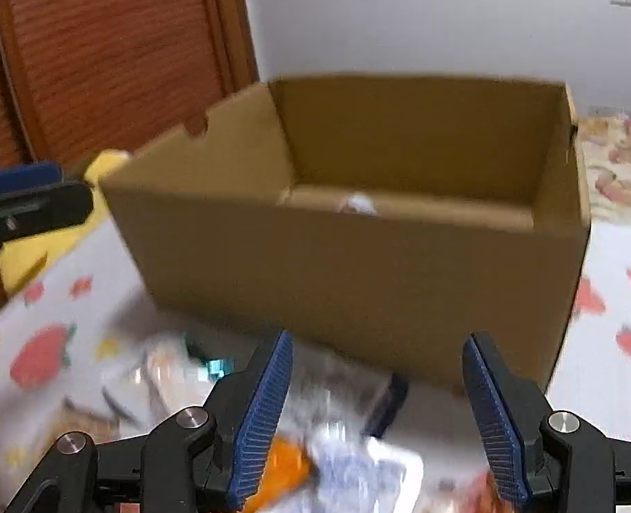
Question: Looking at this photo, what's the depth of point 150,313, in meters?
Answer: about 0.343 meters

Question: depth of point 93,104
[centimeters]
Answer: about 85.0 centimeters

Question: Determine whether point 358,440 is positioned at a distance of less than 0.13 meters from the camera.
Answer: no

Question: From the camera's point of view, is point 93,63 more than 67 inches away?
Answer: no

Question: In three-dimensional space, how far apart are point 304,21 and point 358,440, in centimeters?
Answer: about 221.9 centimeters

